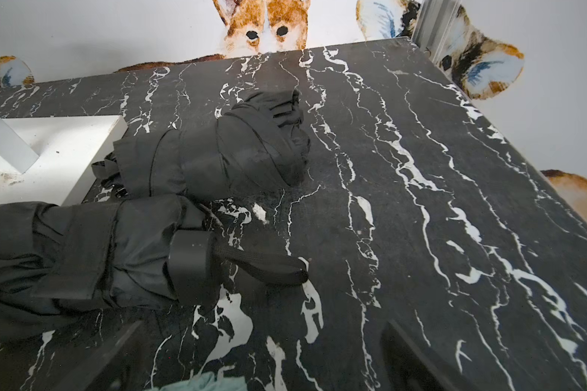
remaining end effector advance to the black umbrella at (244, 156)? about 11.4 centimetres
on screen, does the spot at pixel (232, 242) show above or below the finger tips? above
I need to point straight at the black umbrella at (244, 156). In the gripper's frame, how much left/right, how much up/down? 1.7 centimetres left / 2.8 centimetres up
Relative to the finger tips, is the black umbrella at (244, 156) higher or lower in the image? higher
